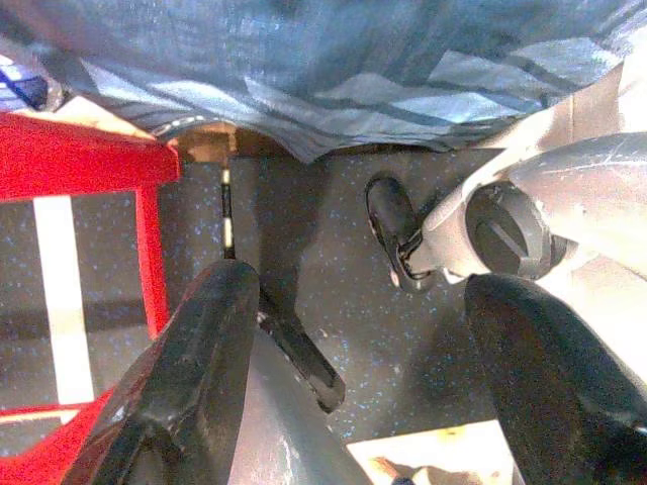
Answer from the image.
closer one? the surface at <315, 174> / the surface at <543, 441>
The surface at <543, 441>.

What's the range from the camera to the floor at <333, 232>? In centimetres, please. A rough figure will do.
Around 67 centimeters.

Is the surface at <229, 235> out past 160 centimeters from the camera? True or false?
False.

